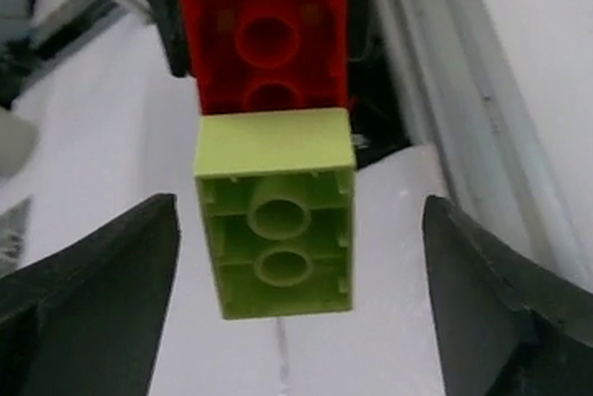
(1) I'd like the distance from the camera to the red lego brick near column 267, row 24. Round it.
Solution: 13 cm
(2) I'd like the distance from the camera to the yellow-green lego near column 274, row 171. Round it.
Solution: 13 cm
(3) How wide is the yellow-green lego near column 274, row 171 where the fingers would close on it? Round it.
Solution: 3 cm
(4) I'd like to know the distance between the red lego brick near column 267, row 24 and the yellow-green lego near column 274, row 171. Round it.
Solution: 3 cm
